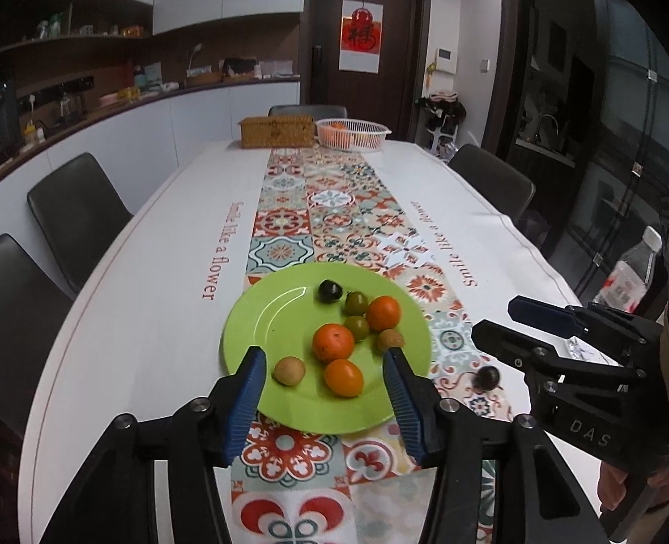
The green plate located at (265, 319) is it farther from camera than the small brown fruit located at (288, 370)? Return JSON.
Answer:
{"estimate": true}
Estimate the distance between the camera and the orange located at (343, 377). Give it in mm. A rough figure will do. Return JSON.
Answer:
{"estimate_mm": 229}
Give the depth of the surface at (438, 234) relative to the camera. Give it in mm. A rough figure will do. Return JSON.
Answer:
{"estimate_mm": 490}
Which object has the greater depth, the surface at (211, 197) or the dark fruit located at (489, 376)? Return JSON.
Answer:
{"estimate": "surface at (211, 197)"}
What distance is there between the dark fruit located at (489, 376) and the green plate located at (265, 319), in mm? A rough figure will do. Return JSON.
Answer:
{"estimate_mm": 256}
Less than 980 mm between the lens and the surface at (203, 89)? Return JSON.
Answer:
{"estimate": false}
